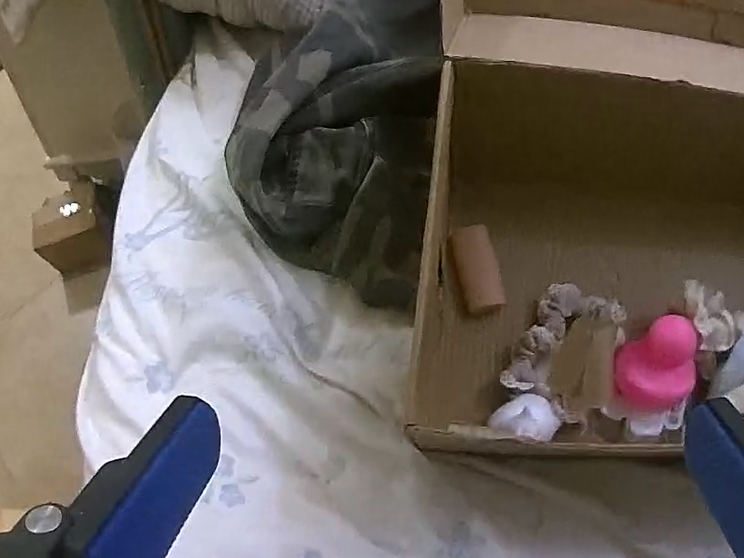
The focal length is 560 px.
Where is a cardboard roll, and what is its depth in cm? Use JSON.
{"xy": [477, 269], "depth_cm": 32.7}
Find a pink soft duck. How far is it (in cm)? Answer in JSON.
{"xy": [656, 361], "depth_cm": 27.5}
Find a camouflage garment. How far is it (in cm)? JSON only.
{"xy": [323, 128], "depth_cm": 35.6}
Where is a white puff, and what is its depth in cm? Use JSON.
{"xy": [524, 418], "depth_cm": 26.4}
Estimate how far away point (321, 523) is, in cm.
24.8
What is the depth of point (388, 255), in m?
0.334
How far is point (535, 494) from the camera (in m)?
0.261
